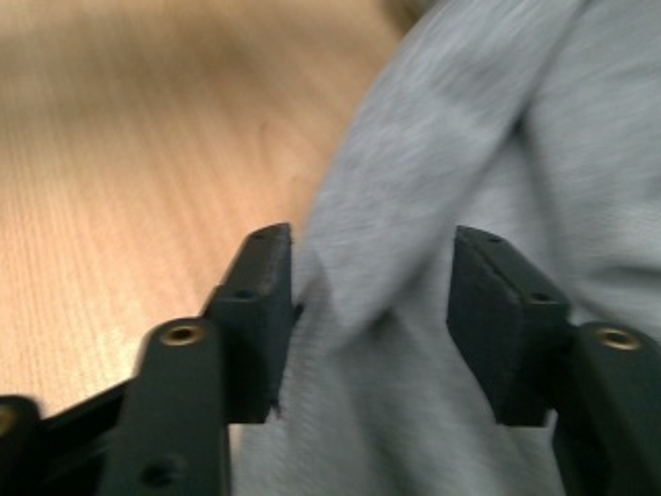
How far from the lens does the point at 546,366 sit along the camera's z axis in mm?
72

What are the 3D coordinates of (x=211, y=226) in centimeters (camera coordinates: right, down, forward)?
(-4.0, -0.7, 15.1)

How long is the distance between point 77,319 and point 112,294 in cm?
1.2

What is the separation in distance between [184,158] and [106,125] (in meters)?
0.04

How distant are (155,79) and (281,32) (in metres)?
0.06

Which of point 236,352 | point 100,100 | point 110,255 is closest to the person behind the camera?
point 236,352

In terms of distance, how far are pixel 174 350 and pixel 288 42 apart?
0.17 m

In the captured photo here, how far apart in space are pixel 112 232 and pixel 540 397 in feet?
0.45

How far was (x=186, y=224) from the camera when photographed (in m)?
0.15

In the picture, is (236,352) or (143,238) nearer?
(236,352)

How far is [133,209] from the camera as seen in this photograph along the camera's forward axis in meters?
0.16

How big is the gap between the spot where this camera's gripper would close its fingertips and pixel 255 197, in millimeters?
62

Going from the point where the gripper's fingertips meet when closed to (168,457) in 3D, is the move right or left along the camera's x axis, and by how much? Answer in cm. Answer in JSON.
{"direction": "left", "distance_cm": 2.8}

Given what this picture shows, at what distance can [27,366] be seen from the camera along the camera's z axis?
0.13 m

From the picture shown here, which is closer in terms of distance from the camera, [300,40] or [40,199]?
[40,199]

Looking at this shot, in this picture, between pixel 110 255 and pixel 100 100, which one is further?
pixel 100 100

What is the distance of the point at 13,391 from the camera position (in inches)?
4.96

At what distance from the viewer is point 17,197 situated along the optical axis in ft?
0.53

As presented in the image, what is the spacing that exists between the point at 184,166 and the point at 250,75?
0.05 metres

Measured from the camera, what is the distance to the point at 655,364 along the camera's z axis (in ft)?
0.21

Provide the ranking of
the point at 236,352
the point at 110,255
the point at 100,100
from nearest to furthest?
1. the point at 236,352
2. the point at 110,255
3. the point at 100,100

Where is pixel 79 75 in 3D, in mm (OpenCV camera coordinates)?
(-110, -75, 196)

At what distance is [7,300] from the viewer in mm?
141

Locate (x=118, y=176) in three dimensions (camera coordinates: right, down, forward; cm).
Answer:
(-7.8, -2.6, 16.5)

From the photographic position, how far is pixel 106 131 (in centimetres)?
17.7

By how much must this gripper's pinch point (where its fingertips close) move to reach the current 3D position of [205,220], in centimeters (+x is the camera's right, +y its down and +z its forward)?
(-5.2, -1.8, 4.0)

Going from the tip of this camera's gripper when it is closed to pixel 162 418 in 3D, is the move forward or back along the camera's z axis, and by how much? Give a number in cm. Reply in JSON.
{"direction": "back", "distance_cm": 5.6}
